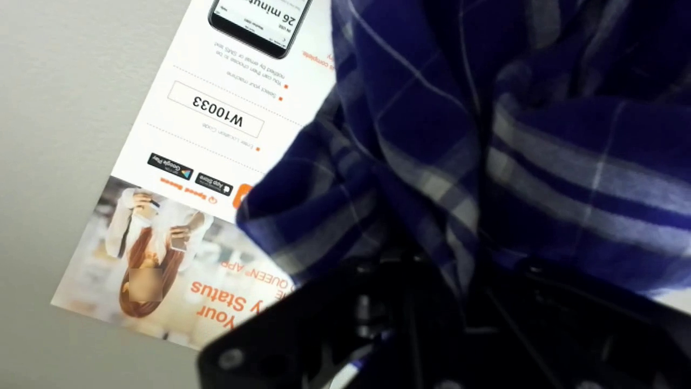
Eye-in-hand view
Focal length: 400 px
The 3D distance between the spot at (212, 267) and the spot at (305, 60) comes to 350 mm.
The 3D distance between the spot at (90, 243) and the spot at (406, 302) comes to 609 mm.
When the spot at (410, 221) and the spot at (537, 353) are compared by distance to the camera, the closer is the spot at (537, 353).
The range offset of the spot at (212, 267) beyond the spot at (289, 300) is 502 mm.
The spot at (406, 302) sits 98 mm from the camera.
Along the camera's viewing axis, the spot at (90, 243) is 569 mm out.
